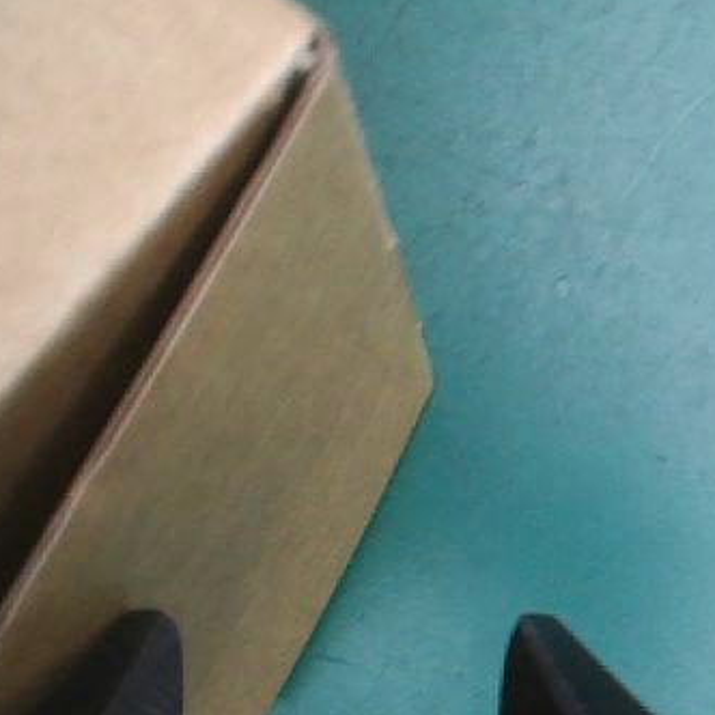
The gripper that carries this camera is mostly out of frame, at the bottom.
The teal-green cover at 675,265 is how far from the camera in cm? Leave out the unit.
26.1

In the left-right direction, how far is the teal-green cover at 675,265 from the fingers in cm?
8.3 to the right

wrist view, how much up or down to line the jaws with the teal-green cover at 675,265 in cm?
1.4 up

